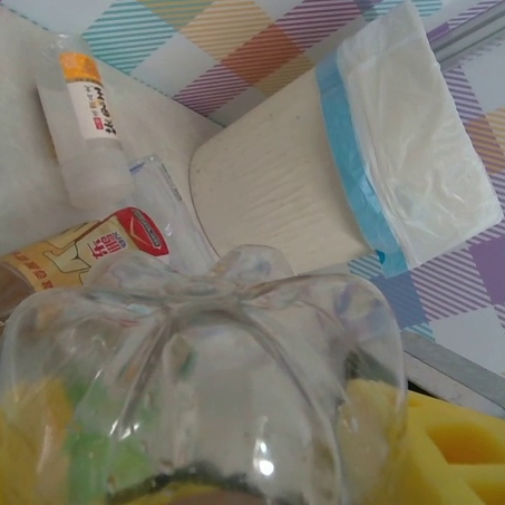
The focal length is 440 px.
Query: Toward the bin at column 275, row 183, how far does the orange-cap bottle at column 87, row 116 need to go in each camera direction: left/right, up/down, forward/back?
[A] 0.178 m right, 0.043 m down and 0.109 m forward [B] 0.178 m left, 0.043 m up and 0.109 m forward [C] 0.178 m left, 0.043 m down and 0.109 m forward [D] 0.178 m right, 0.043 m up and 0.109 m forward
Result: A
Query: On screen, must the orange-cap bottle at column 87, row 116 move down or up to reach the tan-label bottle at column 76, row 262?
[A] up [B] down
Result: B
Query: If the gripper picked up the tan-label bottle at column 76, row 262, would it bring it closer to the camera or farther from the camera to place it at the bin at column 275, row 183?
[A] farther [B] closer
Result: A
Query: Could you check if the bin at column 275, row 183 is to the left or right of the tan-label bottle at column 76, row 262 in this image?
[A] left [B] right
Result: B
